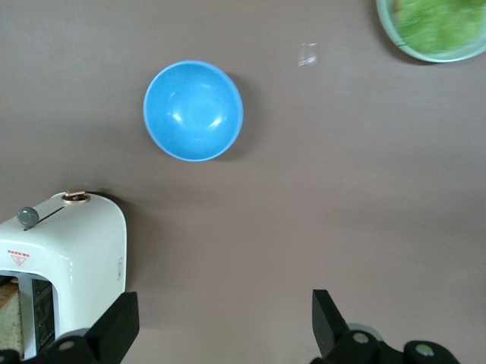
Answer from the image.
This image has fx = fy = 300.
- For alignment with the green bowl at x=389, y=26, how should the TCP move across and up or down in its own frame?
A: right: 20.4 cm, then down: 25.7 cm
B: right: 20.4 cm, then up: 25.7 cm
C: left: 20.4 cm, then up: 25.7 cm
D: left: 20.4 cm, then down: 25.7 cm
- B
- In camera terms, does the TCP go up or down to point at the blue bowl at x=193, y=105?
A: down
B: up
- B
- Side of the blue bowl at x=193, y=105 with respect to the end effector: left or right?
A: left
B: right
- A
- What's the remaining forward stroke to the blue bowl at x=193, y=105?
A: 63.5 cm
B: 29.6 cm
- B
